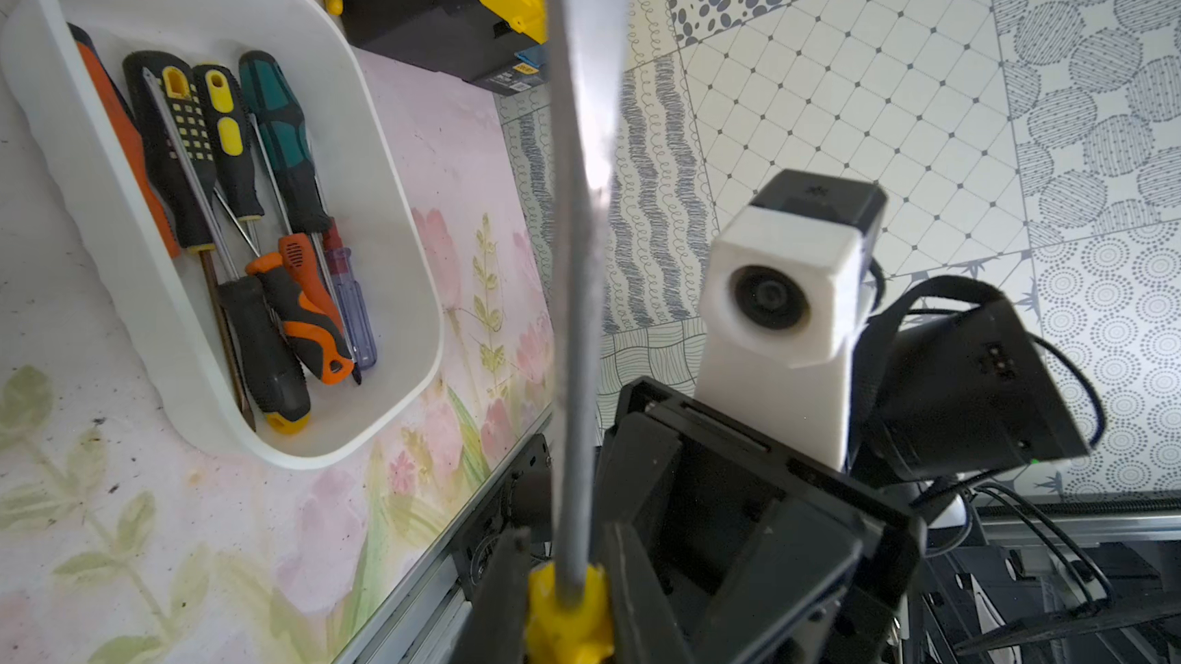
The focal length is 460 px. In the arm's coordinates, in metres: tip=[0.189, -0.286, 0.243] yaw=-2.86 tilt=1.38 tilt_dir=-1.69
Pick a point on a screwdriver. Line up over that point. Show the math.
Screwdriver: pixel (274, 378)
Spot straight below the gripper: (27, 609)
Gap right in the image ≈ 0.040 m
Gap up in the image ≈ 0.105 m
Image right, in the arm's axes = (cos(yaw), sin(yaw)) = (cos(-2.86), sin(-2.86)) = (-0.961, -0.278)
Image up, in the arm's axes = (-sin(yaw), cos(yaw)) = (0.278, -0.961)
Move = gap right × image right + gap up × image up = 0.040 × (-0.961, -0.278) + 0.105 × (0.278, -0.961) = (-0.009, -0.112) m
Goal = tip + move = (0.189, -0.286) + (-0.009, -0.112) = (0.180, -0.398) m
Length of the move = √((-0.009)² + (-0.112)²) = 0.112 m
Lined up to begin with (within 0.02 m)? 0.112 ≥ 0.02, so no
